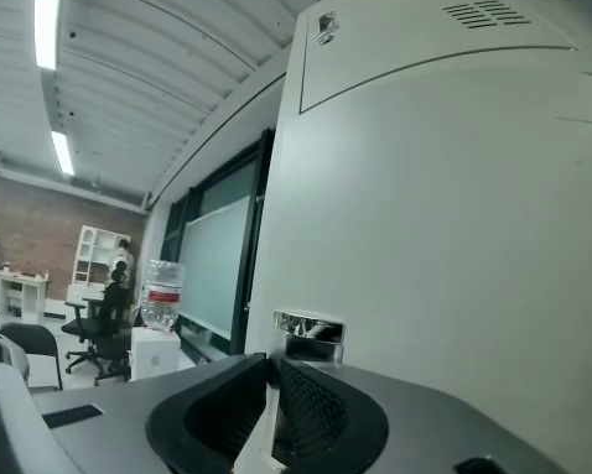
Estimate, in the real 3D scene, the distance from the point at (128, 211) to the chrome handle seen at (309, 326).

approx. 474 cm

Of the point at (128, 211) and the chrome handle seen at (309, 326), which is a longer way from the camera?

the point at (128, 211)

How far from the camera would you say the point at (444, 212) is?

approx. 8 cm

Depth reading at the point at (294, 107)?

approx. 18 cm

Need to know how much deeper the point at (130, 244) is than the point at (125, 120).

approx. 154 cm

